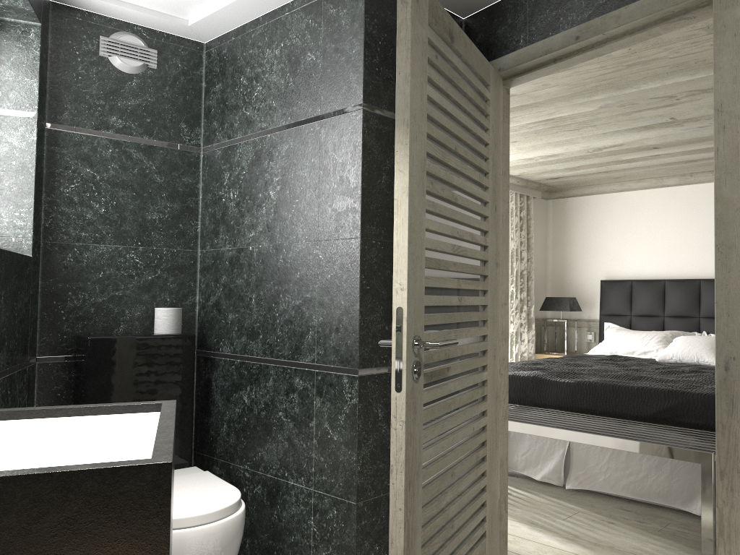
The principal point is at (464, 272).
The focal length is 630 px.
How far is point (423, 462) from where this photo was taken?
83.2 inches

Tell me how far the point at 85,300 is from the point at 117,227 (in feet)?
1.30

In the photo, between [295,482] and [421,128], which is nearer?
[421,128]

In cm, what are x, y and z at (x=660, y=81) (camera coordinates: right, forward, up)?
(126, 406, 123)

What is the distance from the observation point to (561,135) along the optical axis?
5.42m

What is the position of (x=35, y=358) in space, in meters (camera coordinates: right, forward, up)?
(-2.02, 2.96, -0.40)

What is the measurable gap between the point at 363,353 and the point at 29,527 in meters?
1.57

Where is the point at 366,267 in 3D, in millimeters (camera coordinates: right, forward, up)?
(-418, 2674, 24)

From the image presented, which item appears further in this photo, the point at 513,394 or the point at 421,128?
the point at 513,394

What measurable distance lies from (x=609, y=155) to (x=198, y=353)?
13.9 feet

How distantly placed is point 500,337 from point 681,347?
3.68 meters

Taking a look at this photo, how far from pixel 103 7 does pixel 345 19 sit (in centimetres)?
133

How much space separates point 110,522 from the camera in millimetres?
1175

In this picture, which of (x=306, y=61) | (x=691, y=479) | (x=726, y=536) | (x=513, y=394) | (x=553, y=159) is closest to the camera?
(x=726, y=536)

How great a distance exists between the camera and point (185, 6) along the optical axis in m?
3.17

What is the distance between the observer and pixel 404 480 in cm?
197

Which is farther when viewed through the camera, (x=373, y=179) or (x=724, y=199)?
(x=373, y=179)

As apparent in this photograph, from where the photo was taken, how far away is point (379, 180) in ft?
9.01

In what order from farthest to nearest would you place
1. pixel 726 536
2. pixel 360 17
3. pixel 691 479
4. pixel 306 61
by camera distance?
pixel 691 479
pixel 306 61
pixel 360 17
pixel 726 536

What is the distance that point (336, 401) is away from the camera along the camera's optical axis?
2712 mm

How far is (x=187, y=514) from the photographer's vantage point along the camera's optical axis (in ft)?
7.92

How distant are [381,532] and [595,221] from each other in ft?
18.9

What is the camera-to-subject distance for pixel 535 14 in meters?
2.83
